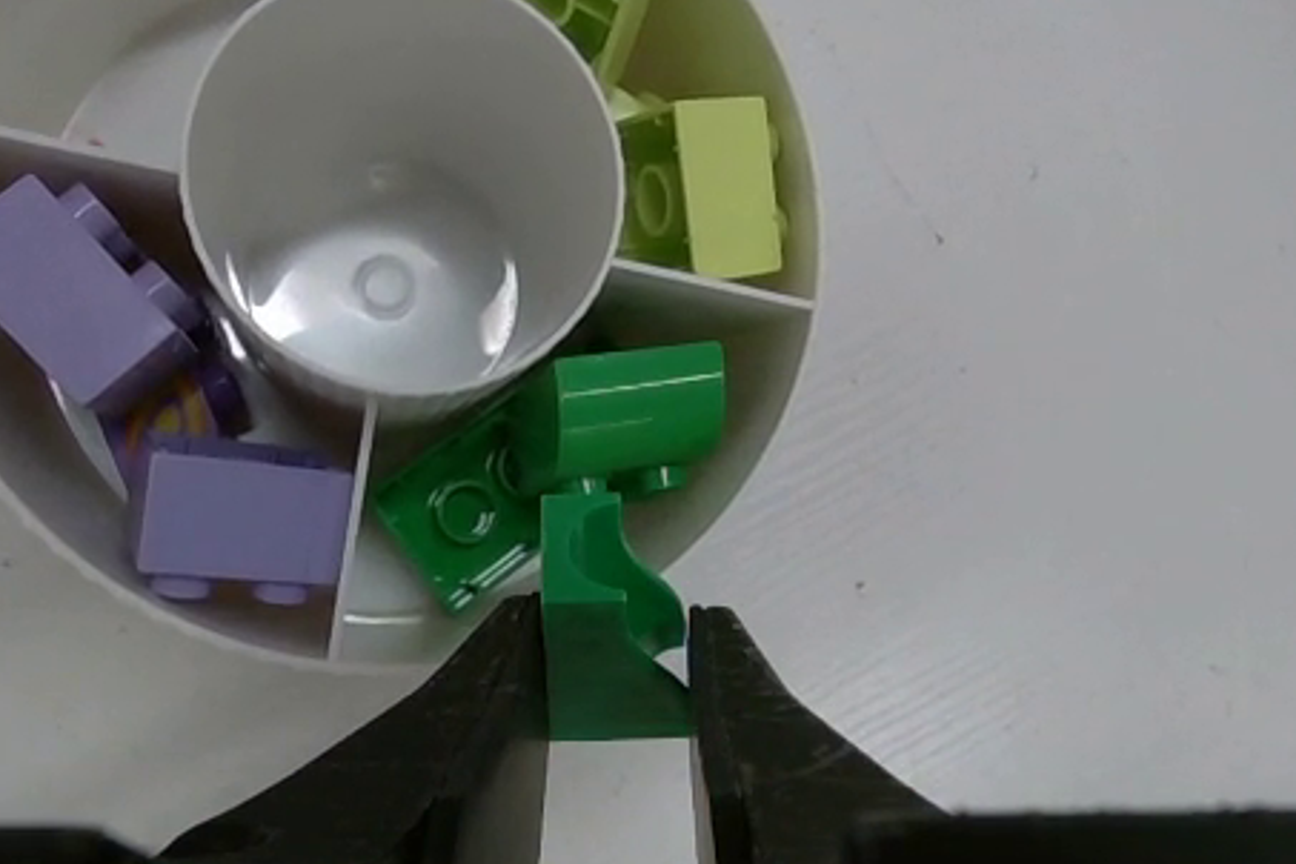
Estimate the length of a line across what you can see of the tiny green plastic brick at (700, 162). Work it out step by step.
Actual span ~ 2.9 cm
Opposite edges: (699, 101), (703, 273)
Span in pixels = sqrt((703 - 699)**2 + (273 - 101)**2) = 172 px
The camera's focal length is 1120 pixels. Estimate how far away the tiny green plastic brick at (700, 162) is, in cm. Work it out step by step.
Depth = focal length * actual span / span in pixels = 1120 * 2.9 / 172 = 18.9 cm
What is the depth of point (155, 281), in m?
0.176
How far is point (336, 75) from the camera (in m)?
0.169
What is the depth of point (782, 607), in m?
0.301
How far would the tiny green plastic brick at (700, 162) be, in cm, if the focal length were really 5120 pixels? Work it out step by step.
Depth = focal length * actual span / span in pixels = 5120 * 2.9 / 172 = 86.3 cm
